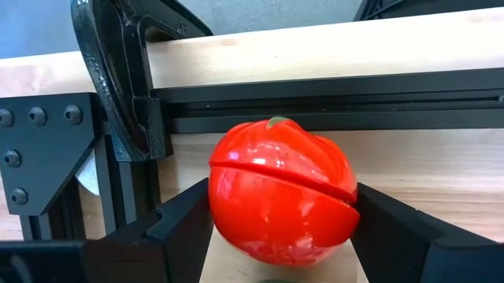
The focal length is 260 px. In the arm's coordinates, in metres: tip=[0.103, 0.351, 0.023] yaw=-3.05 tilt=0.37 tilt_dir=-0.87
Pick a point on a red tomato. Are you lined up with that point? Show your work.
Red tomato: at (281, 191)
Going straight down, the gripper lands at: (277, 188)
Offset right in the picture ≈ 0.006 m
Offset up in the picture ≈ 0.007 m
Picture right, in the arm's axes = (cos(yaw), sin(yaw)) = (cos(-3.05), sin(-3.05)) = (-0.996, -0.091)
Picture up, in the arm's axes = (-sin(yaw), cos(yaw)) = (0.091, -0.996)
Move = offset right · picture right + offset up · picture up = 0.006 · (-0.996, -0.091) + 0.007 · (0.091, -0.996) = (-0.005, -0.008) m
Target = tip + move = (0.103, 0.351) + (-0.005, -0.008) = (0.098, 0.343) m
Length of the move = √((-0.005)² + (-0.008)²) = 0.009 m
Lined up (within 0.02 m)? 0.009 < 0.02, so yes
